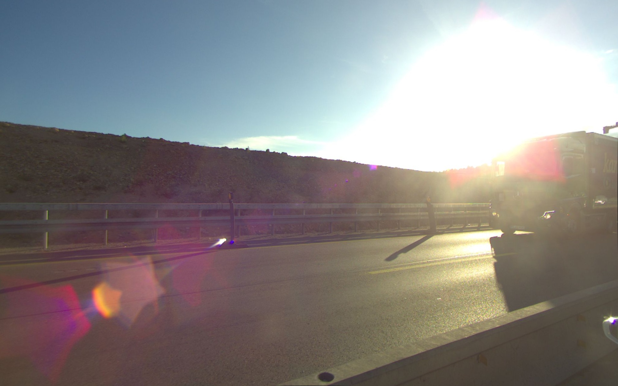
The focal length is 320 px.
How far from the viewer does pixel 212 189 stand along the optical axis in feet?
52.9

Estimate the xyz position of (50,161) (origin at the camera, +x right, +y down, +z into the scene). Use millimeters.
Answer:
(-11748, -1469, 14269)

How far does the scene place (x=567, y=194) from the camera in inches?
459

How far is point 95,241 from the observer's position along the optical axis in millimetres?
9353

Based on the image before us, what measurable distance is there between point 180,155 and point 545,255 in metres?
17.4

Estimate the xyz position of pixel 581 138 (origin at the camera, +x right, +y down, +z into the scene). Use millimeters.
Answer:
(10524, -2116, 12350)

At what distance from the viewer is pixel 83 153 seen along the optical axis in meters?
15.6

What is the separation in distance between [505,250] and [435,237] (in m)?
2.69

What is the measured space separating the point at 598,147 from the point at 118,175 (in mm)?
21105

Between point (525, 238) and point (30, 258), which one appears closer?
point (30, 258)

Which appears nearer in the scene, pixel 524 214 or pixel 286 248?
pixel 286 248

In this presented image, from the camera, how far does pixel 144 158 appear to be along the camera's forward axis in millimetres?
16936

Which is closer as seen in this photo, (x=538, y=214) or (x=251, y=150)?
(x=538, y=214)

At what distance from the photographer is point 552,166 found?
531 inches

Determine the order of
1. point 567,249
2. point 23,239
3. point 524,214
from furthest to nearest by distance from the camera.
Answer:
point 524,214 → point 23,239 → point 567,249

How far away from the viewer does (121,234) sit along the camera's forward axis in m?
11.8

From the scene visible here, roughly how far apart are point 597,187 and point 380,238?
9811mm

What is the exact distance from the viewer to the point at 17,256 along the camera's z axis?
6691 mm

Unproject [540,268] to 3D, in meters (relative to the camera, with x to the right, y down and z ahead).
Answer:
(4.71, 1.44, 6.51)

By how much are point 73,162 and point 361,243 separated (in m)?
14.1

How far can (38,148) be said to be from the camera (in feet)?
48.3

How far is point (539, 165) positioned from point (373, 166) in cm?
1420

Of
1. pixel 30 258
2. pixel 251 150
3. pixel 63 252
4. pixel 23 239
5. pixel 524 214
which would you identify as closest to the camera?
pixel 30 258
